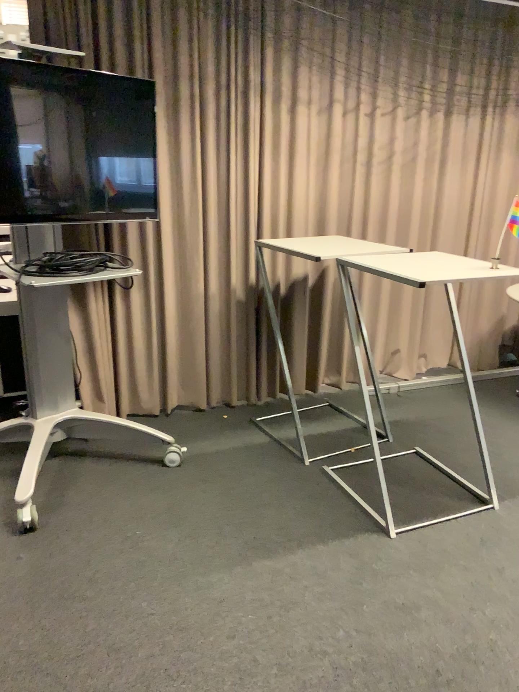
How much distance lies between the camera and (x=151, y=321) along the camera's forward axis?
3.36 meters

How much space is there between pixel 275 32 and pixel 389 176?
3.62 ft

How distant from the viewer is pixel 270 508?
2.61 metres

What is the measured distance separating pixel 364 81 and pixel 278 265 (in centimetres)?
120

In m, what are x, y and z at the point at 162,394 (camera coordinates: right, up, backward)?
(-0.59, -0.34, -3.50)

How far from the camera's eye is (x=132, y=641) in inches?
73.8

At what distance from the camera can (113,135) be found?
268cm

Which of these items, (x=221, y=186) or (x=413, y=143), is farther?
(x=413, y=143)

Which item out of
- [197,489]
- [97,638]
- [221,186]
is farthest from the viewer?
[221,186]

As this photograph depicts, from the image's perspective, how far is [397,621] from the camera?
77.6 inches

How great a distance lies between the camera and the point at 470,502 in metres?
2.68

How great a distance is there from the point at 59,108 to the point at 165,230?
0.90 m

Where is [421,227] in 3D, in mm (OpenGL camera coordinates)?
(1093, 746, -3854)

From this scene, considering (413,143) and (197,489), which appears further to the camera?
(413,143)

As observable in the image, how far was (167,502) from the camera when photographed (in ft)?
8.65

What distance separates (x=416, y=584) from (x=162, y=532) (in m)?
1.04

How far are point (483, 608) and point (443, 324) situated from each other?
8.10 feet

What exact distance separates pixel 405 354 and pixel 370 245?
1.67 m

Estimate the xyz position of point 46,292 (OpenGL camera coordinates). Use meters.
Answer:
(-0.99, 0.22, -2.67)

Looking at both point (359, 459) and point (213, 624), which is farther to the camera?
point (359, 459)

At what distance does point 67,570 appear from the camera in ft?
7.17

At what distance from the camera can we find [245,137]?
10.7 feet

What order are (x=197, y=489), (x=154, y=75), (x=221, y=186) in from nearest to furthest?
(x=197, y=489) → (x=154, y=75) → (x=221, y=186)
